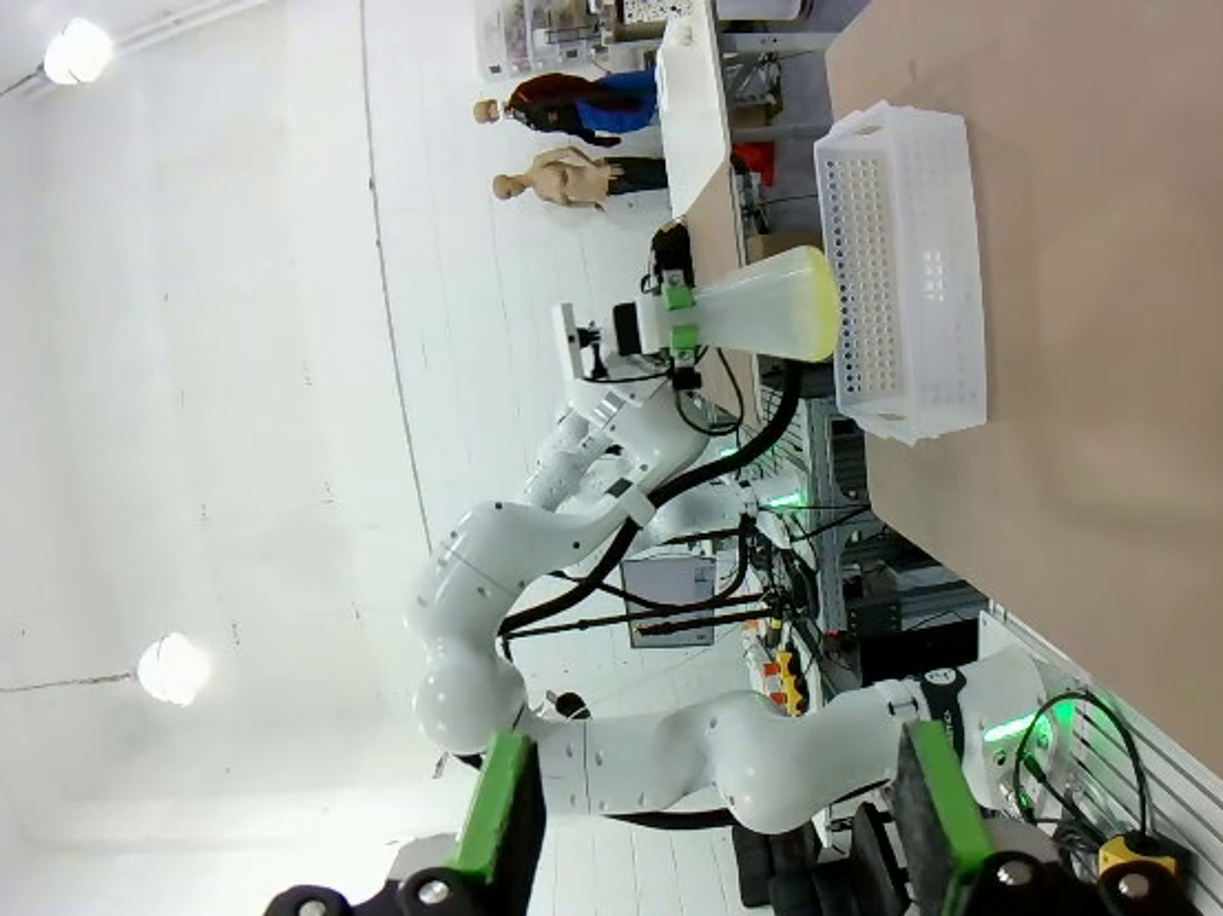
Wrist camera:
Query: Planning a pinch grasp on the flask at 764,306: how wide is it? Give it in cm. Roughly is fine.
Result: Roughly 8 centimetres.
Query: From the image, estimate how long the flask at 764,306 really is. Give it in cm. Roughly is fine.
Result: Roughly 12 centimetres.
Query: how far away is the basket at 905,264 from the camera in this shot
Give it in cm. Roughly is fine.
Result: Roughly 60 centimetres.
